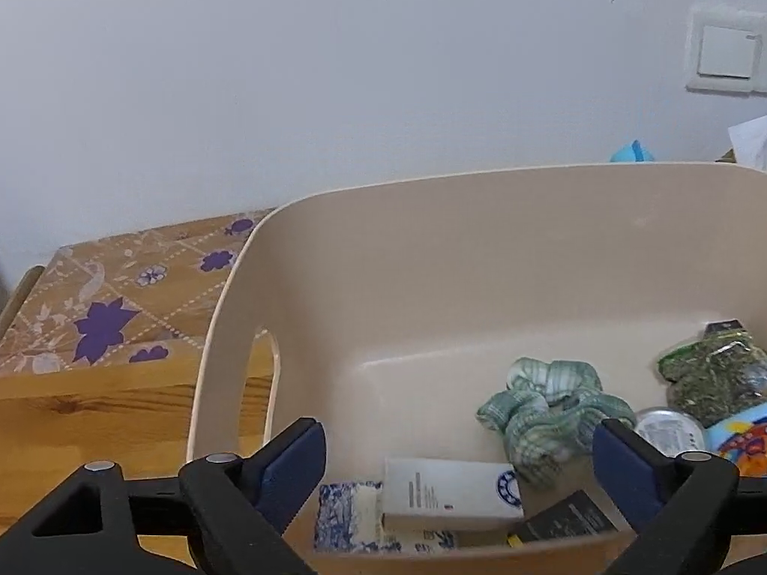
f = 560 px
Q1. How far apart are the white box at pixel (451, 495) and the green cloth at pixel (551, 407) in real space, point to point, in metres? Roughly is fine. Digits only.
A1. 0.08

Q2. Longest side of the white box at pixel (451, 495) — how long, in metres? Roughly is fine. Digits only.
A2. 0.06

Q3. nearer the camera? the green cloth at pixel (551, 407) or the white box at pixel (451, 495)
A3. white box

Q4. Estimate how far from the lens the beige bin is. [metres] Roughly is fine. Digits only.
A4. 0.32

